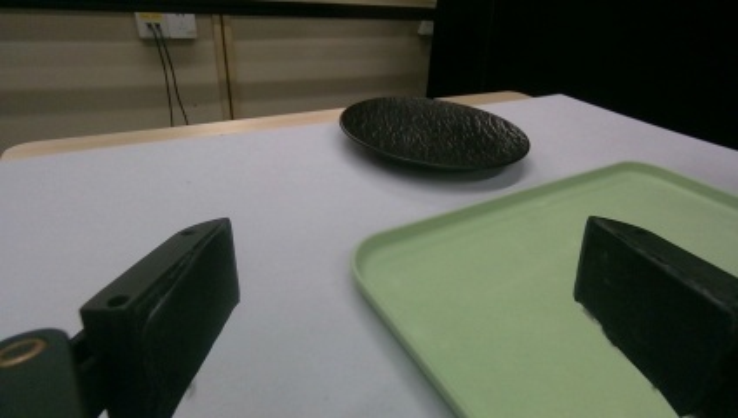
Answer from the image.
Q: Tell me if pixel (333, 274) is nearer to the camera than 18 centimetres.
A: No
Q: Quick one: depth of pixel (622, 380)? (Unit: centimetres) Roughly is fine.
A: That's 19 centimetres.
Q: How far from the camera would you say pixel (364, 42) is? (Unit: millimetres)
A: Close to 1661 millimetres.
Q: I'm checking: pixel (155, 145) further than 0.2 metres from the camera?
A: Yes
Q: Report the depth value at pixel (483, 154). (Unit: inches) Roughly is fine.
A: Somewhere near 16 inches.
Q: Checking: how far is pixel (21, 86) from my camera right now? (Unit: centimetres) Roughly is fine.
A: Approximately 107 centimetres.
